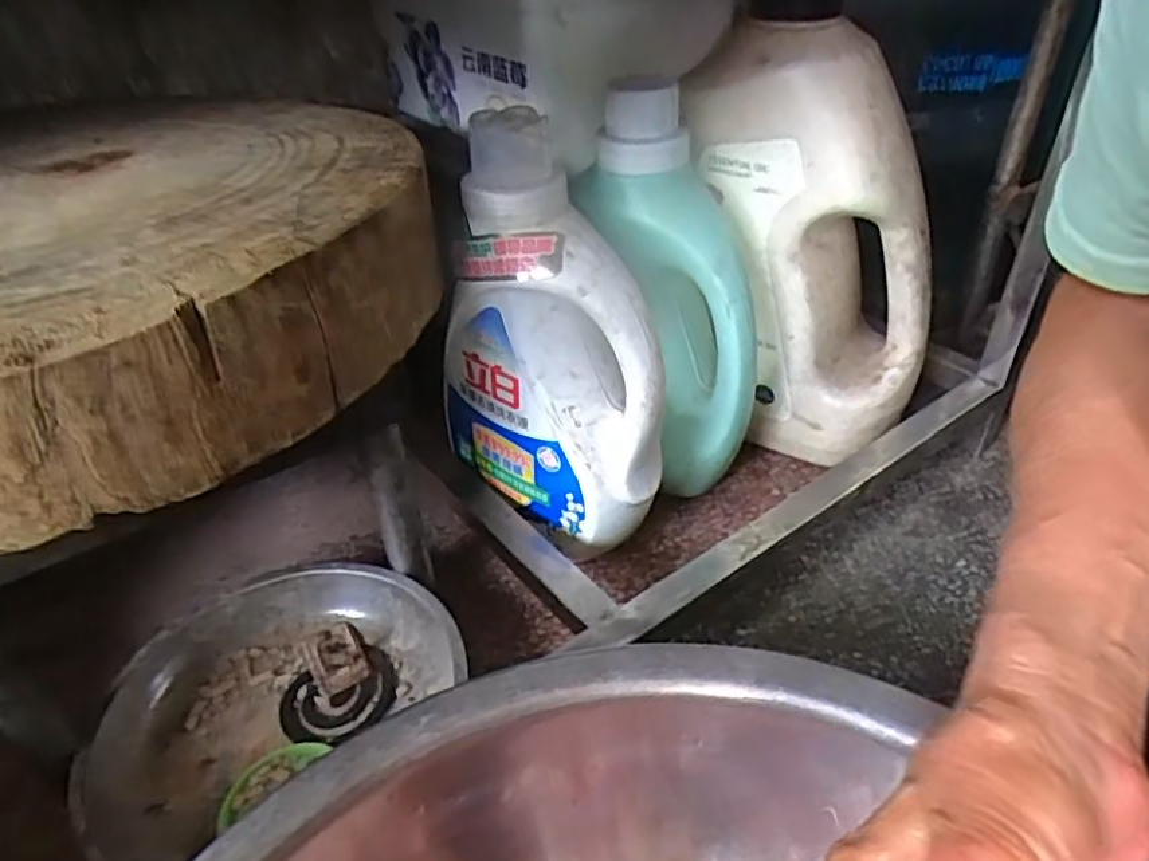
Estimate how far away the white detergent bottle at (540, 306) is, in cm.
48.6
